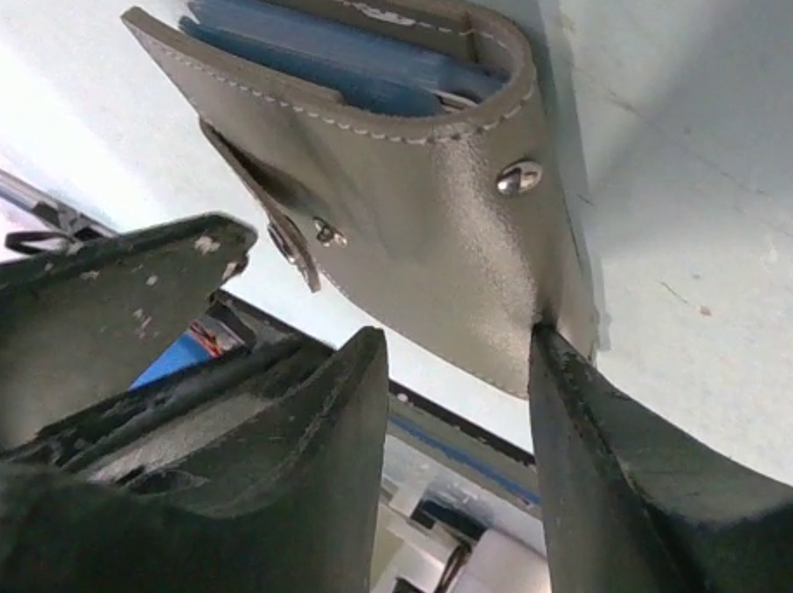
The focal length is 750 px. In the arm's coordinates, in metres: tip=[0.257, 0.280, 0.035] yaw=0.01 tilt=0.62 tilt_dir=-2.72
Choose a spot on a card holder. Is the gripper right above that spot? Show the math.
Card holder: pixel (415, 202)
Spot straight below the gripper: (462, 332)
Offset right in the picture ≈ -0.007 m
Offset up in the picture ≈ 0.049 m
Picture right, in the arm's axes = (cos(yaw), sin(yaw)) = (cos(0.01), sin(0.01)) = (1.000, 0.010)
Picture up, in the arm's axes = (-sin(yaw), cos(yaw)) = (-0.010, 1.000)
Move = offset right · picture right + offset up · picture up = -0.007 · (1.000, 0.010) + 0.049 · (-0.010, 1.000) = (-0.007, 0.049) m
Goal = tip + move = (0.257, 0.280) + (-0.007, 0.049) = (0.250, 0.329) m
Length of the move = √((-0.007)² + 0.049²) = 0.049 m
Lined up (within 0.02 m)? 0.049 ≥ 0.02, so no
